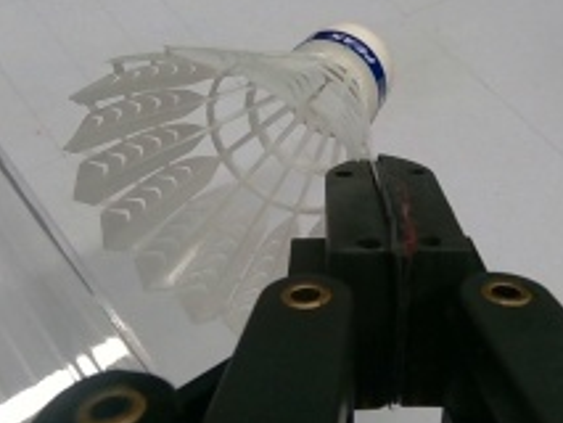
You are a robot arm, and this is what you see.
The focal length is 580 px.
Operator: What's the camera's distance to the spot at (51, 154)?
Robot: 25.7 cm, roughly.
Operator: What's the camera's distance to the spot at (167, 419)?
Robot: 6.2 cm, roughly.
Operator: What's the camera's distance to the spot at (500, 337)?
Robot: 6.7 cm, roughly.
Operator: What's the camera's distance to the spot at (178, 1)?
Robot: 32.6 cm, roughly.
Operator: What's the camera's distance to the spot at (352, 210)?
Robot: 10.1 cm, roughly.
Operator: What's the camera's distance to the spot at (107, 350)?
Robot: 21.1 cm, roughly.
